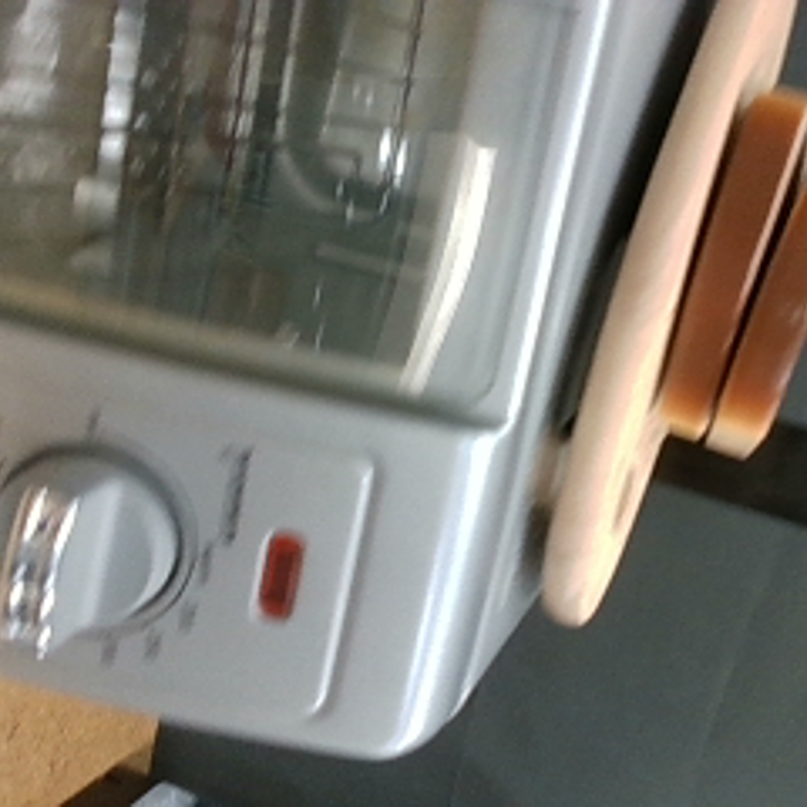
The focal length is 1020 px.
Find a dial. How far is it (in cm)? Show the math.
Position in the image: (82, 526)
Edge pixels: (75, 447), (94, 631)
Apparent size = √((94 - 75)² + (631 - 447)²) = 185 px
Real size ≈ 3.6 cm
Depth = focal length × real size / apparent size = 1020 × 3.6 / 185 = 19.8 cm
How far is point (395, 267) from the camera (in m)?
0.20
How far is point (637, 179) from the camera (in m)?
0.24
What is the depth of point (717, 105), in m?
0.22
